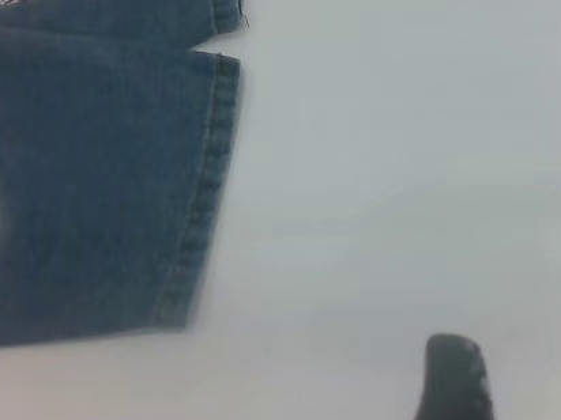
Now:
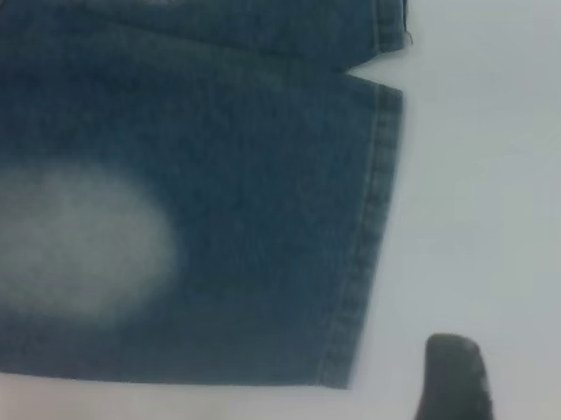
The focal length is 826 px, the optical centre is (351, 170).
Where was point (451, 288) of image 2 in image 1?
[295, 224]
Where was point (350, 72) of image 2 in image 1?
[188, 49]
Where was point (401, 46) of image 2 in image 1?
[236, 26]
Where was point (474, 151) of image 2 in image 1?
[311, 104]
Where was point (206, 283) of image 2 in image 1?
[32, 245]
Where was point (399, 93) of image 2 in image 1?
[236, 61]
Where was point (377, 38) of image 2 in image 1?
[214, 20]
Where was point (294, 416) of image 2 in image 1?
[129, 365]
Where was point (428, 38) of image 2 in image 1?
[262, 18]
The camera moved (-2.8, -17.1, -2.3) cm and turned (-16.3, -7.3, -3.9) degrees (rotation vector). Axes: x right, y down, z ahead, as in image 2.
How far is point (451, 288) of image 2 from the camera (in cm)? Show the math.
Match in image 1: (295, 224)
Lens distortion: small
Corrected for the turn = (295, 224) rotated by (16.3, 7.3, 3.9) degrees = (406, -15)
Shift in y = -15 - 288 = -303 px
Pixels from centre = -15 - 170 = -185 px
Depth = (focal length × move down - pixels from centre × move ahead) / shift = (826 × (-17.1) - (-185) × (-2.3)) / (-303) = (-14124.6 - 425.5) / (-303) = -14550.1 / (-303) = 48.0 cm
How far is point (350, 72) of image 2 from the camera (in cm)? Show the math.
Match in image 1: (188, 49)
Lens distortion: small
Corrected for the turn = (188, 49) rotated by (16.3, 7.3, 3.9) degrees = (304, -213)
Shift in y = -213 - 72 = -285 px
Pixels from centre = -213 - 170 = -383 px
Depth = (focal length × move down - pixels from centre × move ahead) / shift = (826 × (-17.1) - (-383) × (-2.3)) / (-285) = (-14124.6 - 880.9) / (-285) = -15005.5 / (-285) = 52.7 cm
